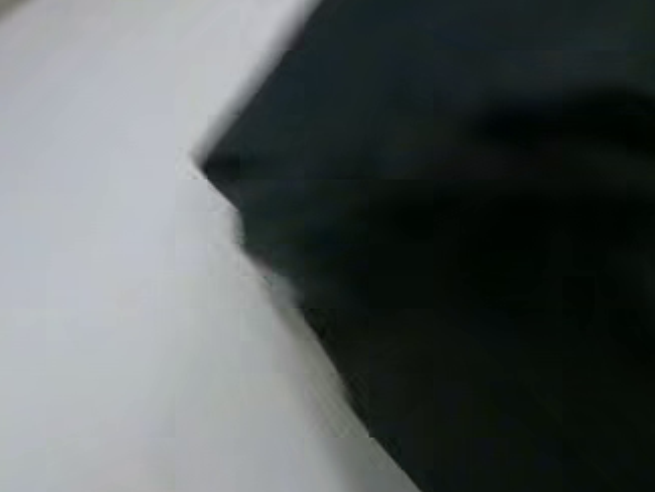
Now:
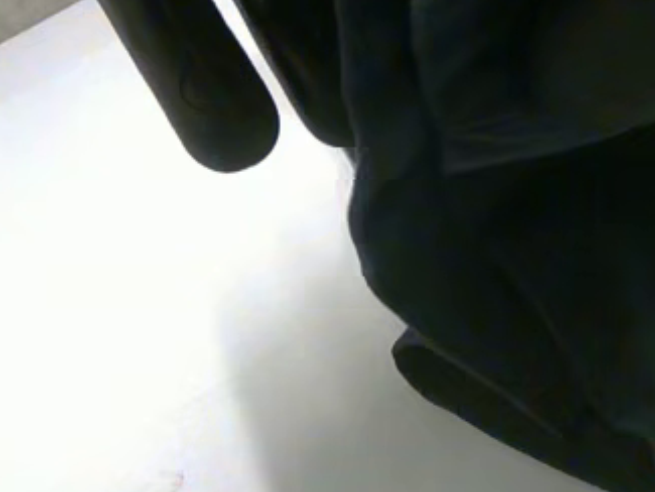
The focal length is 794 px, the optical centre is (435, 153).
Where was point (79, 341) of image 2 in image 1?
[63, 361]
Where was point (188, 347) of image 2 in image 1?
[162, 357]
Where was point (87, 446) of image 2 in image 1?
[85, 455]
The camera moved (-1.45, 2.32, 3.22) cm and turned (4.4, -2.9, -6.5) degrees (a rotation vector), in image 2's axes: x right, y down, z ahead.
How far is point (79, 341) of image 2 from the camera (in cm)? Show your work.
Same point in image 1: (63, 361)
Lens distortion: small
Without the rotation = (63, 361) rotated by (-4.4, 2.9, 6.5) degrees = (79, 380)
Parallax in y = 380 - 341 = 39 px
Pixels from centre = 380 - 153 = 227 px
Depth = (focal length * move down - pixels from centre * move ahead) / parallax = (794 * 2.32 - 227 * 3.22) / 39 = (1842.08 - 730.94) / 39 = 1111.14 / 39 = 28.5 cm
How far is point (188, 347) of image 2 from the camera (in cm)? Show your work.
Same point in image 1: (162, 357)
Lens distortion: small
Without the rotation = (162, 357) rotated by (-4.4, 2.9, 6.5) degrees = (176, 389)
Parallax in y = 389 - 347 = 42 px
Pixels from centre = 389 - 153 = 236 px
Depth = (focal length * move down - pixels from centre * move ahead) / parallax = (794 * 2.32 - 236 * 3.22) / 42 = (1842.08 - 759.92) / 42 = 1082.16 / 42 = 25.8 cm
